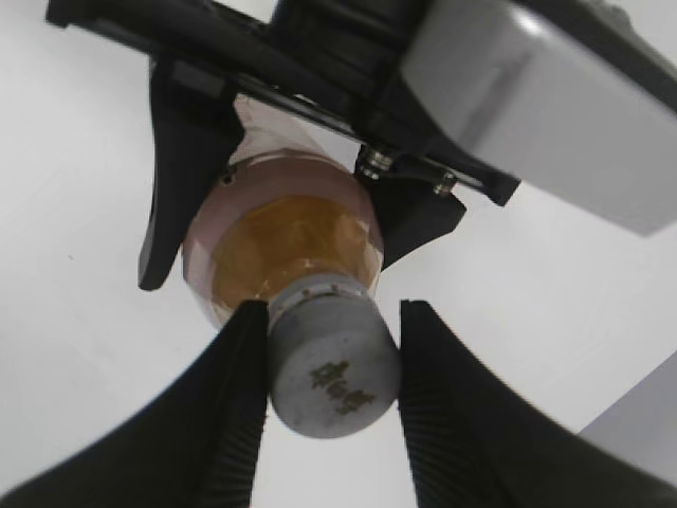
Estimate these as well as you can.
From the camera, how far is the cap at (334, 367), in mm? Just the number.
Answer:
106
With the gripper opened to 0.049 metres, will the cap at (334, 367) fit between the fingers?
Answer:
Yes.
